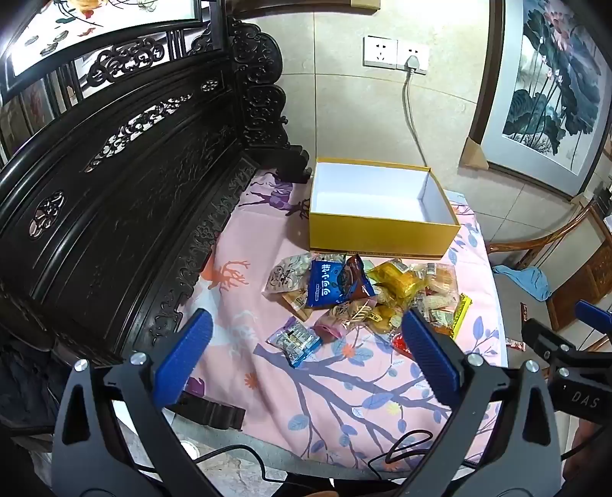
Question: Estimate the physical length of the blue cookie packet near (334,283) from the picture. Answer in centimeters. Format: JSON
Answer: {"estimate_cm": 10.8}

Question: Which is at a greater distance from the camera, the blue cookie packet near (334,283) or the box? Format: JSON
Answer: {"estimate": "box"}

